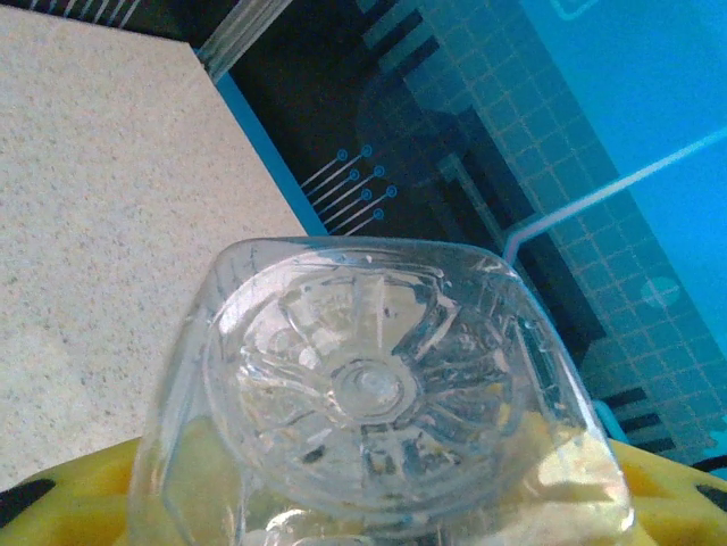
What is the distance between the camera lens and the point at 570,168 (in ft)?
1.887

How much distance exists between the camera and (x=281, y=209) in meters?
0.665

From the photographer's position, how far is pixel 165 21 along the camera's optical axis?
24.02 inches

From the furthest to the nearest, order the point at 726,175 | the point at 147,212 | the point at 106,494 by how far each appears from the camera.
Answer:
the point at 726,175, the point at 147,212, the point at 106,494

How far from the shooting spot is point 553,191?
59.2 centimetres

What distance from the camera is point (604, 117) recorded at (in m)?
0.543

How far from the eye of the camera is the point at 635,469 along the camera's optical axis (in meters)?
0.067

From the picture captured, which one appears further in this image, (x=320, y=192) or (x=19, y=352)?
(x=320, y=192)

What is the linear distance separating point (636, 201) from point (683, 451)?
369 millimetres

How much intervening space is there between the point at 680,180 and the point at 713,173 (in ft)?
0.105

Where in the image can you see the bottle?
(375, 399)

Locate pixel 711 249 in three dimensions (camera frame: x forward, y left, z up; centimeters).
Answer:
(53.8, -42.9, 2.8)

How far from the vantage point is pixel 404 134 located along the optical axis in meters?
0.652

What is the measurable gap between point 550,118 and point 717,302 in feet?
1.026

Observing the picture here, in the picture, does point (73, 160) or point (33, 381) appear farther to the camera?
point (73, 160)

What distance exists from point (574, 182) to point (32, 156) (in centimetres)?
60.9

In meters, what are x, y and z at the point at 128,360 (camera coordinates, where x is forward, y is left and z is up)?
(0.388, 0.207, -0.077)

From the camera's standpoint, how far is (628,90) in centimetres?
52.4

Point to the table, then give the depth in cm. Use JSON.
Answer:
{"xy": [102, 206], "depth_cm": 43.6}
